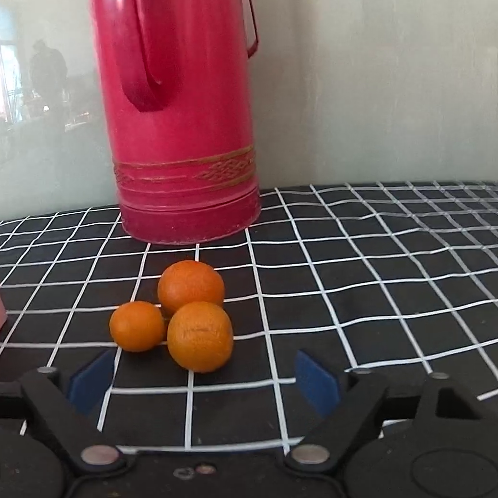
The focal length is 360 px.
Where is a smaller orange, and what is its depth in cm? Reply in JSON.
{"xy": [136, 324], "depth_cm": 19.7}
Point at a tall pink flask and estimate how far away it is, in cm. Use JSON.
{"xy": [171, 37], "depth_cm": 23.1}
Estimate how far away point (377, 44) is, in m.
0.353
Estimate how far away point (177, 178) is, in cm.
29.9
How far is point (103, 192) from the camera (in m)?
0.453
